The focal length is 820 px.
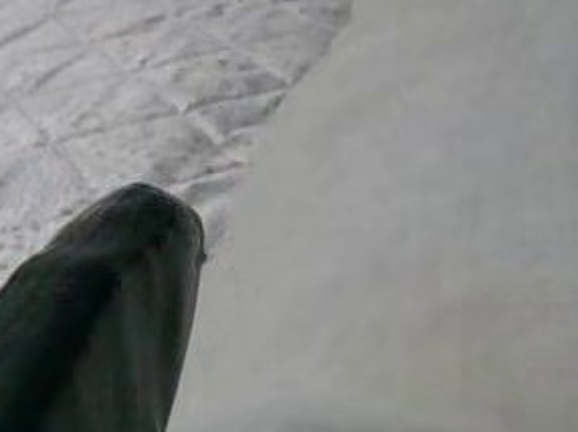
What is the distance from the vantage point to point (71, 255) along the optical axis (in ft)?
0.261

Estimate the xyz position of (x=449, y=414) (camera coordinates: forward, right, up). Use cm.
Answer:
(17.8, 3.5, -4.3)

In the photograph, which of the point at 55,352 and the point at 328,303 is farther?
the point at 328,303

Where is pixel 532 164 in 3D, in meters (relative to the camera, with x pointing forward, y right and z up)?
(0.223, 0.067, 0.014)

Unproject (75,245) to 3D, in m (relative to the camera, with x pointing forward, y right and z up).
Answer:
(0.083, -0.020, -0.003)

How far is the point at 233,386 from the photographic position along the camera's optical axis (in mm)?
223

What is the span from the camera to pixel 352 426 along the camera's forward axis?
0.620 feet

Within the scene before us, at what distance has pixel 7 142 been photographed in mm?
608

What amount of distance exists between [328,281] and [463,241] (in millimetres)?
41

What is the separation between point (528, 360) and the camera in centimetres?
17.8

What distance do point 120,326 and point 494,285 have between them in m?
0.136

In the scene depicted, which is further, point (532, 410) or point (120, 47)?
point (120, 47)

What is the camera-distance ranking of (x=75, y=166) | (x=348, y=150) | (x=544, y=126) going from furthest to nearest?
(x=75, y=166)
(x=348, y=150)
(x=544, y=126)

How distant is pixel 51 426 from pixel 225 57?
26.59 inches

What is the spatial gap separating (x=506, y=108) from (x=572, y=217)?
0.196ft

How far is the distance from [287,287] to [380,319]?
0.042m

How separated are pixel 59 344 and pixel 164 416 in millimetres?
31

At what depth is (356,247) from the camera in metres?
0.235

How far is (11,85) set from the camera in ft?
2.275

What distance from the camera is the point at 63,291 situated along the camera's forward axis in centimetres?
7.4

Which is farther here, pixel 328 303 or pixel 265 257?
pixel 265 257

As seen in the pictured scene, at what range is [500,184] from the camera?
222 millimetres

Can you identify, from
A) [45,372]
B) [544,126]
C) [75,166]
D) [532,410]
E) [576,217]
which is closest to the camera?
[45,372]
